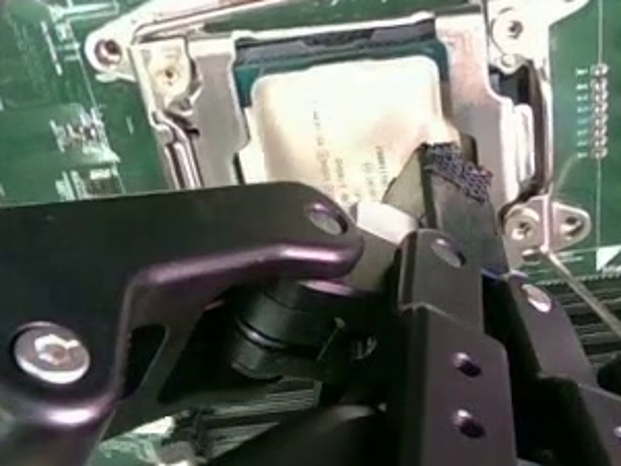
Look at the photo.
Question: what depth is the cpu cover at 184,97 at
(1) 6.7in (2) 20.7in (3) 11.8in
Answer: 1

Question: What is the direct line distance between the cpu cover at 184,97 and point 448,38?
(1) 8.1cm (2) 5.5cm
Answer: 2

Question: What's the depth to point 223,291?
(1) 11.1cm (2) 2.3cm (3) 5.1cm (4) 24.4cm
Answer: 1

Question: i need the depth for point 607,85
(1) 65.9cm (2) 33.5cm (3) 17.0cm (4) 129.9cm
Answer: 3

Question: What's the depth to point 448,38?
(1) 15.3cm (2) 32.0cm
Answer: 1

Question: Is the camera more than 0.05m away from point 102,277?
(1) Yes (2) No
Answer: 1

